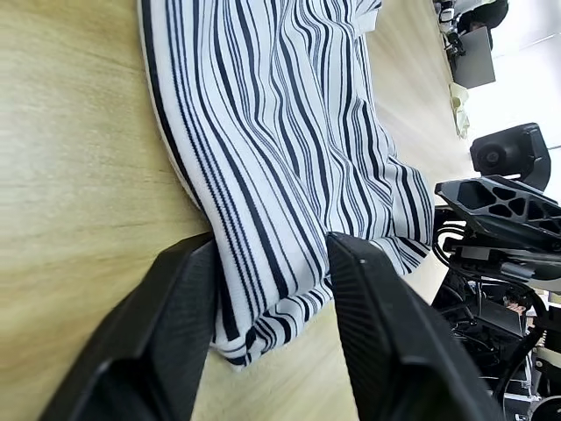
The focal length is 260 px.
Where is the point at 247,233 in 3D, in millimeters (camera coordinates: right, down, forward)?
(-12, 3, 90)

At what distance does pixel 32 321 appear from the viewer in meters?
0.060

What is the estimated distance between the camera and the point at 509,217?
161 millimetres

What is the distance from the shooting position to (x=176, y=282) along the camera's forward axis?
6.7cm

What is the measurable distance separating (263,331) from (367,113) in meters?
0.165

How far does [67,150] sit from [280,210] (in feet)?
0.215

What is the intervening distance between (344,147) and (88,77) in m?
0.139

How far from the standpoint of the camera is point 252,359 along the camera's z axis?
4.01 inches

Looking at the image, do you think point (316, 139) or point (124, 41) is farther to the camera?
point (316, 139)

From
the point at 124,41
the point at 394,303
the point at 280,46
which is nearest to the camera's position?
the point at 394,303

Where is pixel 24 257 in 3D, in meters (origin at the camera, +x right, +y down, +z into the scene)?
(-0.059, 0.008, 0.061)

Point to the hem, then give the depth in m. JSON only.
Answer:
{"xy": [262, 298], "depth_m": 0.092}

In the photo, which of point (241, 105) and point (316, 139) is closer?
point (241, 105)

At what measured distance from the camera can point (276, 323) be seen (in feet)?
0.349

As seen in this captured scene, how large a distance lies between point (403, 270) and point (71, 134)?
0.192 m

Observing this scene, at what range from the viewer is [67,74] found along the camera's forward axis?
0.073m

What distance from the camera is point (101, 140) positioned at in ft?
0.257

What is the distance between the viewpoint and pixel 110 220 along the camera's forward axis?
0.077 meters
